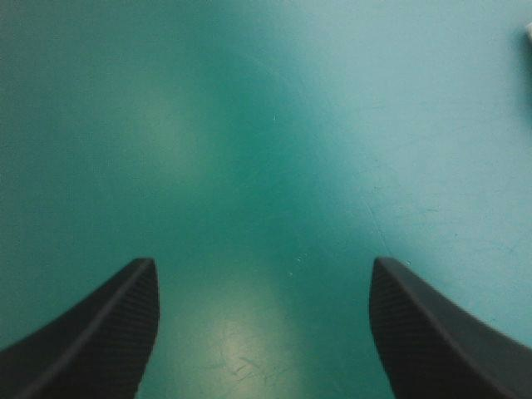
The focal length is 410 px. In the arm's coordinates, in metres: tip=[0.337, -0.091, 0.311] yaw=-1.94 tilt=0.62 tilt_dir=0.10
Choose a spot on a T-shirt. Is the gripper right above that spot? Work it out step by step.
T-shirt: at (527, 31)
Where the gripper would land: (353, 263)
Gap right in the image ≈ 0.144 m
Gap up in the image ≈ 0.174 m
Image right, in the arm's axes = (cos(yaw), sin(yaw)) = (cos(-1.94), sin(-1.94)) = (-0.361, -0.933)
Image up, in the arm's axes = (-sin(yaw), cos(yaw)) = (0.933, -0.361)
Move = gap right × image right + gap up × image up = 0.144 × (-0.361, -0.933) + 0.174 × (0.933, -0.361) = (0.110, -0.197) m
New position = tip + move = (0.337, -0.091) + (0.110, -0.197) = (0.447, -0.288) m
Length of the move = √(0.110² + (-0.197)²) = 0.226 m
Lined up (within 0.02 m)? 0.226 ≥ 0.02, so no
